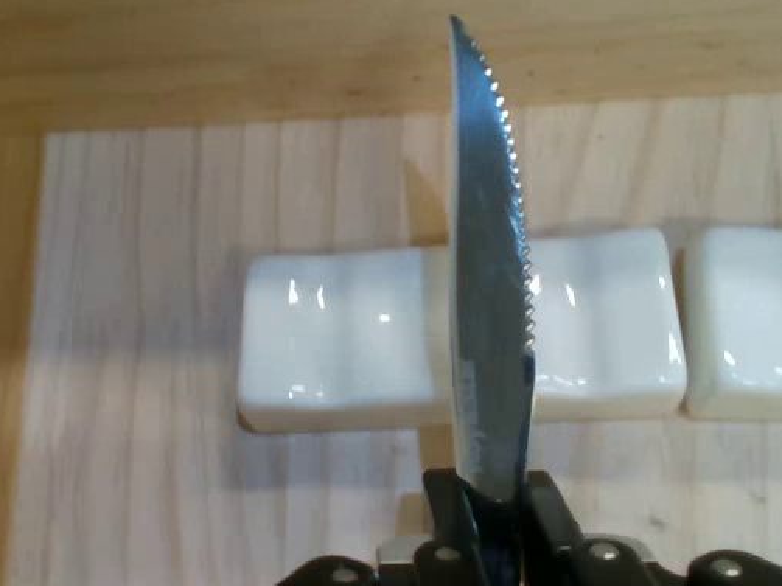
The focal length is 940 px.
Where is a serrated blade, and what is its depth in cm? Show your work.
Location: (492, 306)
Edges: (451, 259), (526, 257)
Size in the image = sqrt((526 - 451)**2 + (259 - 257)**2) = 75 px
True size ~ 1.3 cm
Distance from the camera = focal length * true size / size in the image = 940 * 1.3 / 75 = 16.3 cm
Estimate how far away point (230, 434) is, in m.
0.246
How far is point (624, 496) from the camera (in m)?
0.228
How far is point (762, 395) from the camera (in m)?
0.216
